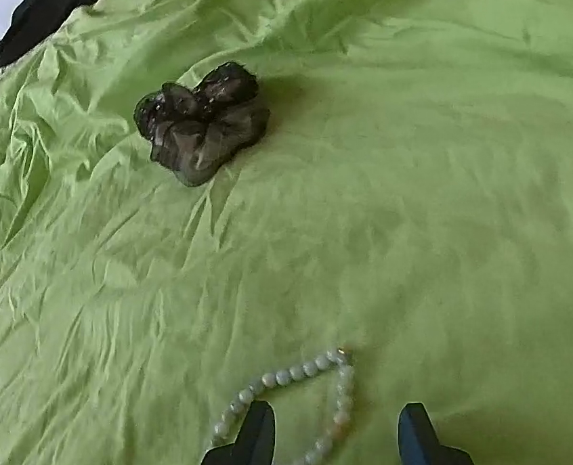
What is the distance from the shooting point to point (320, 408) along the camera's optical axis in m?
0.135

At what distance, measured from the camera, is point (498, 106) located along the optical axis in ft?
0.657

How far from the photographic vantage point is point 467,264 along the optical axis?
14.6 cm

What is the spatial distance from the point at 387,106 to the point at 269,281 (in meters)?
0.135

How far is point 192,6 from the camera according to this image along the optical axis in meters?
0.334

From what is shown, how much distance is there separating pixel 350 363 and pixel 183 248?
0.129m

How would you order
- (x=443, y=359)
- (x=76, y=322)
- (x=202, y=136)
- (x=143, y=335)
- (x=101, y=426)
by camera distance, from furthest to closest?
(x=202, y=136) → (x=76, y=322) → (x=143, y=335) → (x=101, y=426) → (x=443, y=359)

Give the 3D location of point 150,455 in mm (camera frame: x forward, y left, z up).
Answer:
(150, 60, -90)

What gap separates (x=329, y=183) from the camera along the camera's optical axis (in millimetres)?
216

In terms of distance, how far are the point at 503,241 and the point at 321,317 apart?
0.256 feet

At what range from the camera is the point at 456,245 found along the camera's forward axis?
15.5cm

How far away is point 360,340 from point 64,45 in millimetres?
486

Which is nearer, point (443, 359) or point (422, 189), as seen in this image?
point (443, 359)

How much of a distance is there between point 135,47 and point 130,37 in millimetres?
20

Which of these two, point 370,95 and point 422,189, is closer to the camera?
point 422,189

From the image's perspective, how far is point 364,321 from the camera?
0.496ft

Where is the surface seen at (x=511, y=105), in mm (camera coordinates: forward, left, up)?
(197, -119, 75)

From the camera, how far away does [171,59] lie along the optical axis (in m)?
0.360

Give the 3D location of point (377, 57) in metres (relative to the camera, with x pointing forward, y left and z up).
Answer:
(0.285, -0.063, 0.132)

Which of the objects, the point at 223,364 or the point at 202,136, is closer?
the point at 223,364

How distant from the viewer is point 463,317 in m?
0.133

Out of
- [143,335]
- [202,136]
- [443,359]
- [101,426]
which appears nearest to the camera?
[443,359]

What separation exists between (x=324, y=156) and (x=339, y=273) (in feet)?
0.285
